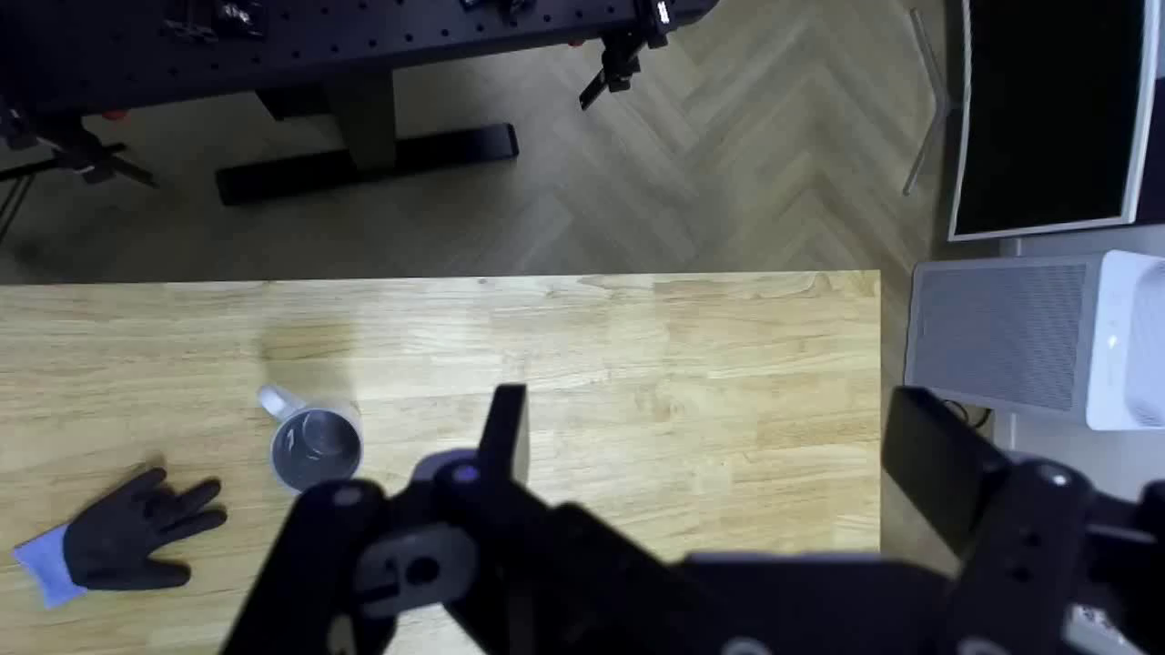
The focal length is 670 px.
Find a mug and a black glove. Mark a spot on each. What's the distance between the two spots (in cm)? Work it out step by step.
Mug: at (316, 448), depth ≈ 72.9 cm
Black glove: at (137, 537), depth ≈ 68.8 cm
Offset across the image ≈ 18.7 cm
Depth offset = 72.9 - 68.8 = 4.1 cm
Straight-line distance = √(offset across the image² + depth offset²) = √(18.7² + 4.1²) = 19.1 cm
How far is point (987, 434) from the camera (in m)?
1.920
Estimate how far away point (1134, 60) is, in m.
1.367
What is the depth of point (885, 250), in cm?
176.4
